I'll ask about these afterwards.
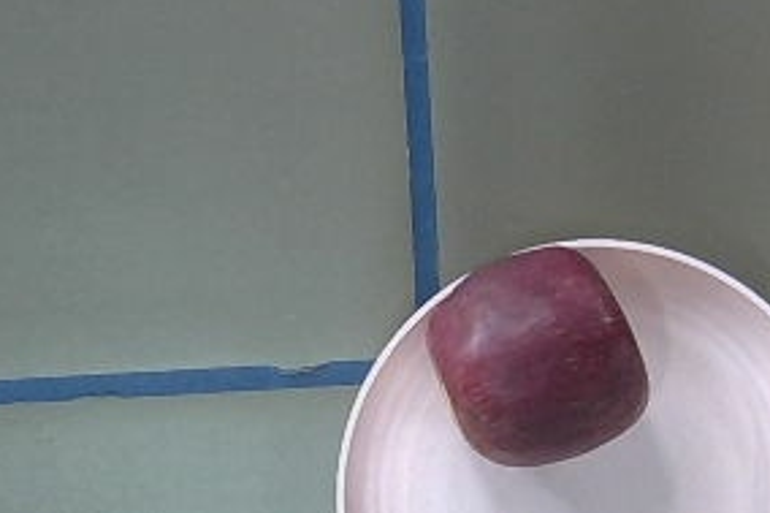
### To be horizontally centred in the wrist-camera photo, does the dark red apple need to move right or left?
left

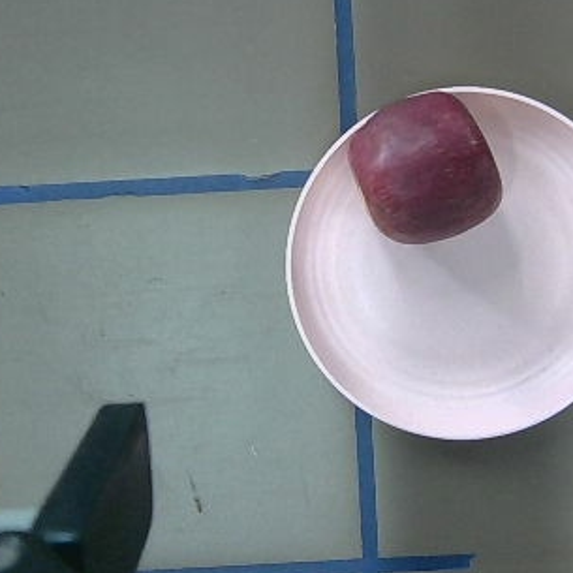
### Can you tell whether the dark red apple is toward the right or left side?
right

